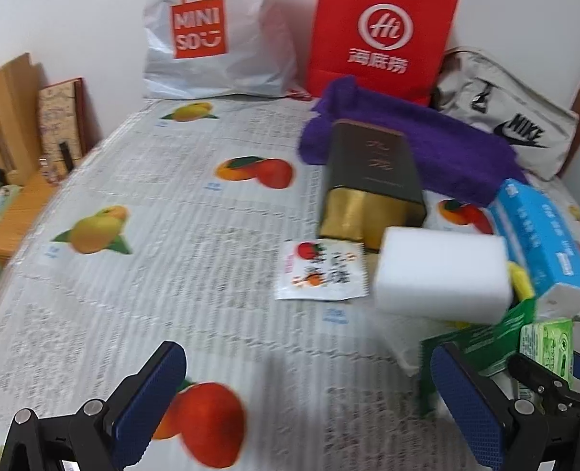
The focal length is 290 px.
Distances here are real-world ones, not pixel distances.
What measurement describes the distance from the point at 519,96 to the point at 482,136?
125 millimetres

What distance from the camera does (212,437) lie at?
135mm

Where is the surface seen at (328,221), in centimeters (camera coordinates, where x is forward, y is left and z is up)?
(22.7, -3.0, 1.1)

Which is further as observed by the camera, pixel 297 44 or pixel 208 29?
pixel 297 44

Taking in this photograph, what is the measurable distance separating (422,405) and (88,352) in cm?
22.8

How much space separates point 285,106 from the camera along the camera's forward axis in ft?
1.408

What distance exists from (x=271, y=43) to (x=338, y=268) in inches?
13.75

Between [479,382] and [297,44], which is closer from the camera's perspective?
[479,382]

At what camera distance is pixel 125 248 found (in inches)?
8.65

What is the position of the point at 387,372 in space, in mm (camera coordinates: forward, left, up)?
(171, -64, -89)

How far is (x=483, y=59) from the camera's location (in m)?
0.375

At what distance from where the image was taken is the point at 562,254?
0.628 ft

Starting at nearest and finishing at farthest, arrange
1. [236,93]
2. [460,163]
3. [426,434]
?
[426,434] < [460,163] < [236,93]

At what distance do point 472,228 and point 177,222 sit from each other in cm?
30.6

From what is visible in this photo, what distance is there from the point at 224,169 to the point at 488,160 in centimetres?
42.6

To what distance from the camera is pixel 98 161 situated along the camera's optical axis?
11.85 inches

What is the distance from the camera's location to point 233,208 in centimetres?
26.3

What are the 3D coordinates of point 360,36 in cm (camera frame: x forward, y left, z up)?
(38.9, -10.6, 32.8)

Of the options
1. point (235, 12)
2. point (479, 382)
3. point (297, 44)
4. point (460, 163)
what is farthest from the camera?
point (297, 44)

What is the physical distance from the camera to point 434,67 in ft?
1.333

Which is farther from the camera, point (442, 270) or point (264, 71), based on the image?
point (264, 71)

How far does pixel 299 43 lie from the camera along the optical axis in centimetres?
45.7

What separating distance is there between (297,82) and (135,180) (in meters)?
0.339
